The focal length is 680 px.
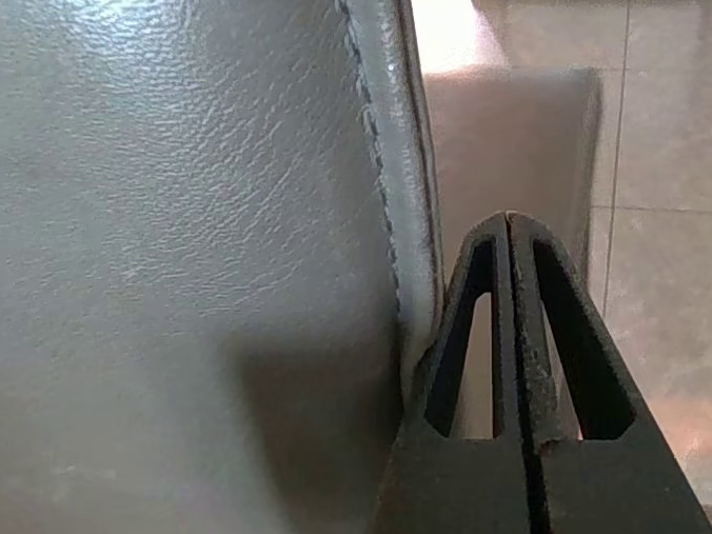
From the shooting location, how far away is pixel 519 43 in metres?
1.829

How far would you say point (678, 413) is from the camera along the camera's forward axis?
2.866 ft

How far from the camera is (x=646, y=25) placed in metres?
1.800

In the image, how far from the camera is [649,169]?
1.302m

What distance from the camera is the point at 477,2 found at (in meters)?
2.099

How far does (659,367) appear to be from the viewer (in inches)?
36.90
